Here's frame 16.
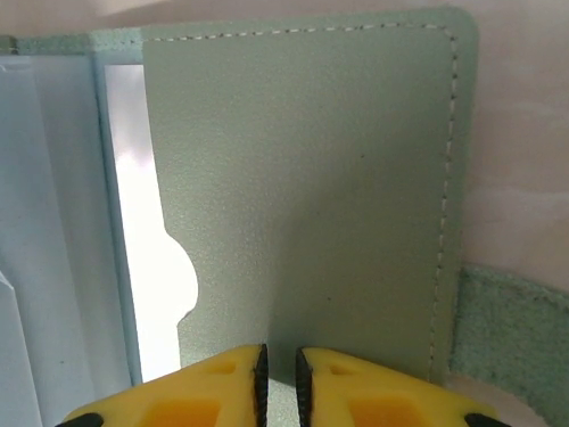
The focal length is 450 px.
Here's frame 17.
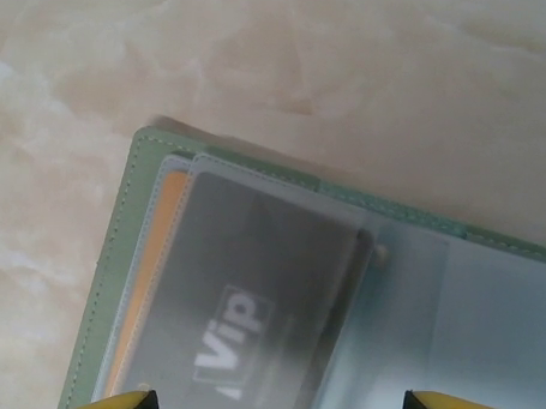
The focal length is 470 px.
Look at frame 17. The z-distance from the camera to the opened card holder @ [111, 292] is 15.3 centimeters.
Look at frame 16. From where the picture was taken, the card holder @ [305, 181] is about 7.6 centimeters away.
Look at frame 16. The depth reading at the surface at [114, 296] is 11.0 centimeters.
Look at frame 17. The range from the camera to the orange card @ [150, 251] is 14.4 centimeters.
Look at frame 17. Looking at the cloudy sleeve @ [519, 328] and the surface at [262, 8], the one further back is the surface at [262, 8].
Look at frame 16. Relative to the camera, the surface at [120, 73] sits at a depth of 9.1 centimeters.
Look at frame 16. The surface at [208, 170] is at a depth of 8.4 centimeters.
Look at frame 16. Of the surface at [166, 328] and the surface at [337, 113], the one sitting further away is the surface at [166, 328].
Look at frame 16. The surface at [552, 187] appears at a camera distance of 6.9 centimeters.
